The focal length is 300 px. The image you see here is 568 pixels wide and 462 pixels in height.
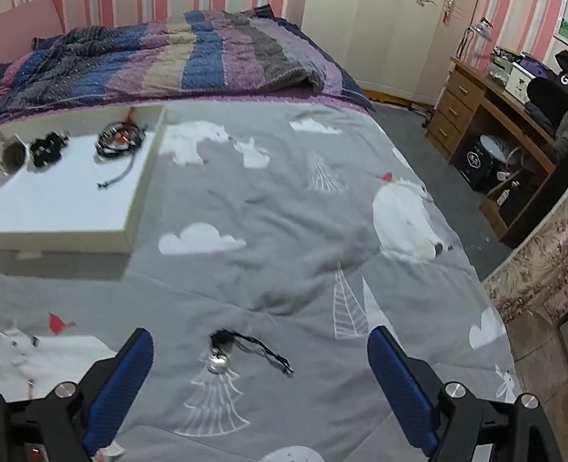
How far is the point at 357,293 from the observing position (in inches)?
10.47

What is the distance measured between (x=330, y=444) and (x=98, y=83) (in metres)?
1.329

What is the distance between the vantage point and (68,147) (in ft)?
1.090

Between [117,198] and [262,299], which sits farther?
[117,198]

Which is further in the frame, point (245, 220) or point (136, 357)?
point (245, 220)

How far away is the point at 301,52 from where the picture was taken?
1.346 meters

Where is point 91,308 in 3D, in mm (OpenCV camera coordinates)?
(-162, 65, 207)

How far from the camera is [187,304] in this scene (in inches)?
9.04

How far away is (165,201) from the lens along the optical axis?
0.974ft

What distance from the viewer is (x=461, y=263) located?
1.011ft

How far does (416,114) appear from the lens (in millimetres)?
2502

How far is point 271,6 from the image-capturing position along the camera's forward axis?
219.2cm

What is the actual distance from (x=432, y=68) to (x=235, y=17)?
5.956ft

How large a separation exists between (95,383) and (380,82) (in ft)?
9.364

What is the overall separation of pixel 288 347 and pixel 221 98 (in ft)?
3.259

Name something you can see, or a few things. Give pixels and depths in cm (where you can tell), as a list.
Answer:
- striped quilt (171, 59): 112.6 cm
- wooden desk (499, 107)
- black-corded silver pendant (219, 361): 20.5 cm

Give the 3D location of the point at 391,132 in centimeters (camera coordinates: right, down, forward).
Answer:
(83.0, -75.6, 209.5)

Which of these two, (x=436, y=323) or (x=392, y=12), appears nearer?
(x=436, y=323)
